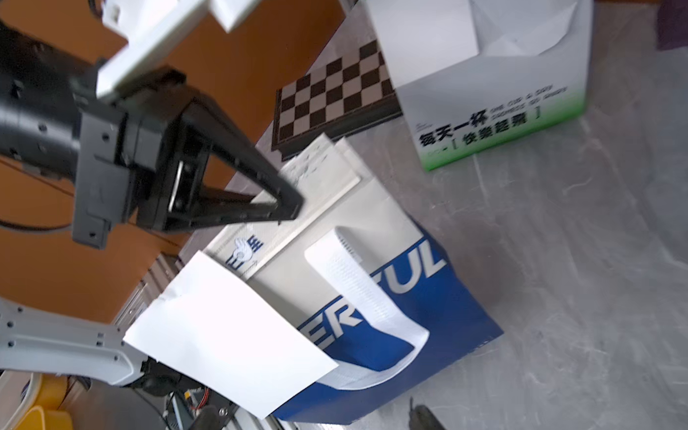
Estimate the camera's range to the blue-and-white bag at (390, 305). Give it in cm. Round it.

24cm or so.

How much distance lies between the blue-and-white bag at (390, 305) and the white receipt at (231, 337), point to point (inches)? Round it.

Somewhere around 5in.

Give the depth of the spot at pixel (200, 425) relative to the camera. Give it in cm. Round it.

About 8cm.

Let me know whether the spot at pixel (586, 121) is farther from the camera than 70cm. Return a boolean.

false

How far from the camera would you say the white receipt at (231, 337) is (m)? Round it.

0.23m or so.

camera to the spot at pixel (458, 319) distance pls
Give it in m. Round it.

The depth is 0.28m.

